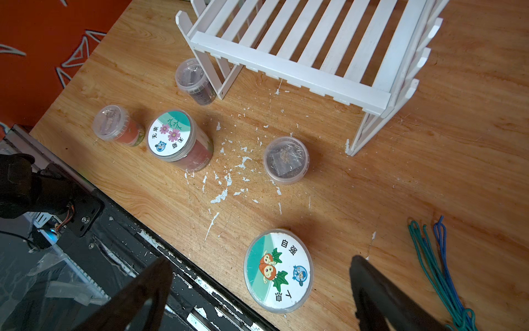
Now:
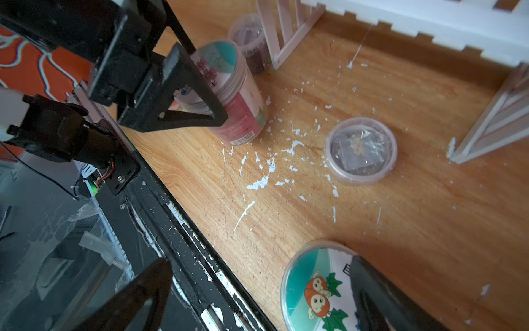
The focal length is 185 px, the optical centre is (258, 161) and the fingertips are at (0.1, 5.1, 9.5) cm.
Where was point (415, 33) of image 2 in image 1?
[299, 86]
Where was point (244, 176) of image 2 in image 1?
[207, 193]
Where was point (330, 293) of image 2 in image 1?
[275, 262]
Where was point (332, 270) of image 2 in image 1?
[274, 246]
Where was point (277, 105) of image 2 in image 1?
[226, 129]
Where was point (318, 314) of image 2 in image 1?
[269, 278]
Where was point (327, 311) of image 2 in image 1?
[275, 274]
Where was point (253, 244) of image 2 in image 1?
[223, 247]
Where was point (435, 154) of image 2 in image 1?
[338, 152]
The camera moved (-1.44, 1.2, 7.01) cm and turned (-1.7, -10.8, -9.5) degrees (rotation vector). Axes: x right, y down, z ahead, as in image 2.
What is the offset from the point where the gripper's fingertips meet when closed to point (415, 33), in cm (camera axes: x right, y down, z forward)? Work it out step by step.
In image 1: (299, 86)
Lens distortion: small
Without the rotation = (299, 86) rotated by (1.7, 10.8, 9.5) degrees = (352, 86)
Parallax in x = 352 - 415 = -63 px
Pixels from centre = 352 - 258 = 94 px
Depth = (focal length * move right - pixels from centre * move ahead) / parallax = (185 * (-1.44) - 94 * 7.01) / (-63) = (-266.4 - 658.94) / (-63) = -925.34 / (-63) = 14.7 cm
Right of the camera ~ 12.5 cm
Down from the camera ~ -9.5 cm
Offset = (right, down, depth) - fingertips = (12.5, -9.5, 14.7) - (0.1, 5.1, 9.5) = (12.4, -14.6, 5.2) cm
Is that point where the fingertips would close? no
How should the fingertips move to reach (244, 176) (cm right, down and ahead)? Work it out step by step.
In image 1: (207, 193)
Lens distortion: small
Without the rotation = (207, 193) rotated by (1.7, 10.8, 9.5) degrees = (239, 181)
Parallax in x = 239 - 244 = -5 px, too small to triangulate
Estimated depth ~ 29.8 cm
Right of the camera ~ -2.4 cm
Down from the camera ~ 2.3 cm
Offset = (right, down, depth) - fingertips = (-2.4, 2.3, 29.8) - (0.1, 5.1, 9.5) = (-2.5, -2.8, 20.3) cm
Is that point where the fingertips would close? no
